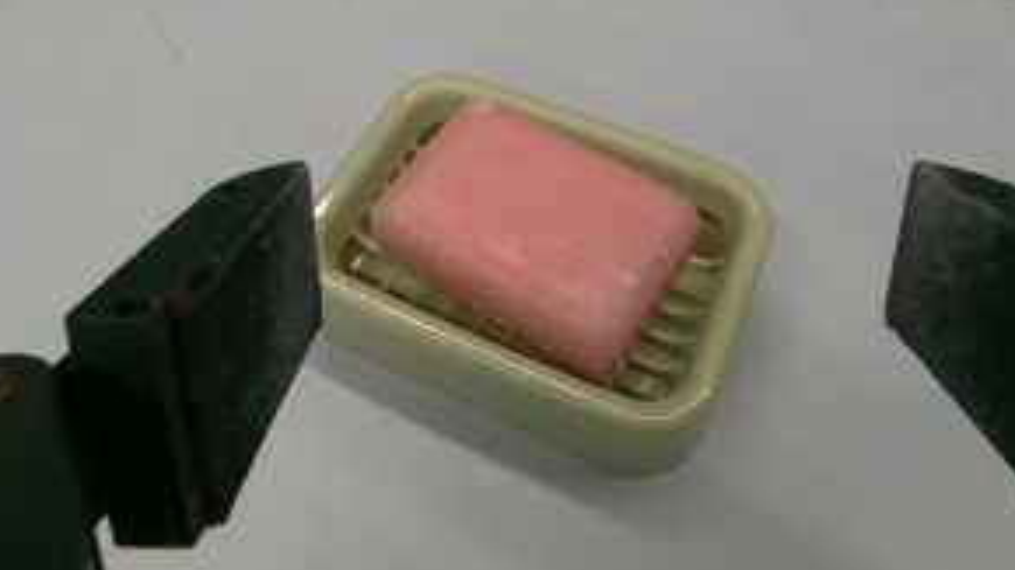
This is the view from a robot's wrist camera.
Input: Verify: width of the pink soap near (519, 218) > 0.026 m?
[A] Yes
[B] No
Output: [A] Yes
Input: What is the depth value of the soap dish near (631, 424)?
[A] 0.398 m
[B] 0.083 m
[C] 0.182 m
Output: [C] 0.182 m
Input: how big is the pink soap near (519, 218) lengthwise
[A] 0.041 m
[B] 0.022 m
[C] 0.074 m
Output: [C] 0.074 m
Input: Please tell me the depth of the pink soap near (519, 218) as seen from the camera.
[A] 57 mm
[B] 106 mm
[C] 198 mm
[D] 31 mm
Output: [C] 198 mm
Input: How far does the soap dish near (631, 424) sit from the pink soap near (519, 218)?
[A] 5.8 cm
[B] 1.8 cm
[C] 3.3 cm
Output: [A] 5.8 cm
